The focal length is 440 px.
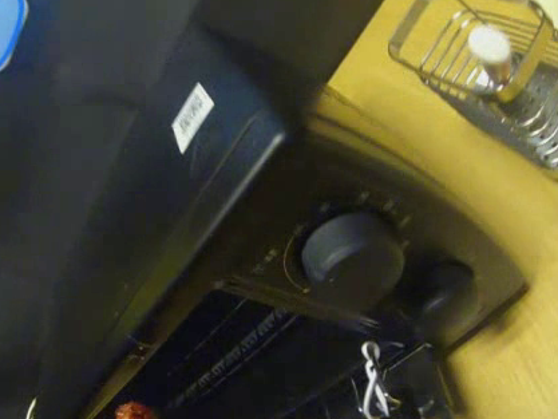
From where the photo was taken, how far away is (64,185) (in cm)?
45.9

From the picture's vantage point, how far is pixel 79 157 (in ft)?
1.46

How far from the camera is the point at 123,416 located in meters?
0.11

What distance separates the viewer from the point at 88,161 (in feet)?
1.48

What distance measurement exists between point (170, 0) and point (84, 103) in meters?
0.16

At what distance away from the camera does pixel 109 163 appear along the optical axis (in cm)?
45.8

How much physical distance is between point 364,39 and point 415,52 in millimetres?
91

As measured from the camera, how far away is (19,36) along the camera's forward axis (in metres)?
0.36

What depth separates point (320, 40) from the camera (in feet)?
1.43

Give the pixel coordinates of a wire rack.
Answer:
(506,72)

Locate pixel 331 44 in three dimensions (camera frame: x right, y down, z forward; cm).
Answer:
(7.1, -20.4, 44.3)

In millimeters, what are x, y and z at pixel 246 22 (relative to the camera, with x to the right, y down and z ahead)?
(-16, -220, 409)

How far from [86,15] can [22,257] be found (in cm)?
37.0

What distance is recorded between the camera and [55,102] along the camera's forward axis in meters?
0.41
